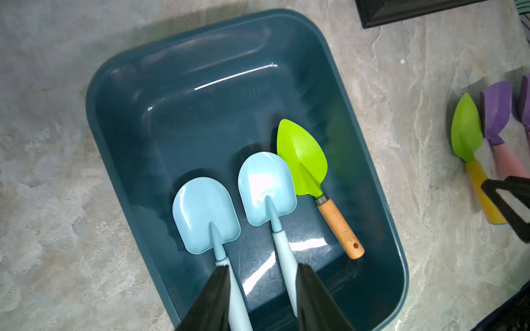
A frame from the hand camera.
How far ahead, along the approach direction, is the pale blue shovel at pixel (x=205, y=216) from the gripper fingers? (in cm)
Answer:
12.1 centimetres
is the pale blue shovel at pixel (x=205, y=216) left of the jaws
(Y/N)
Answer:
Y
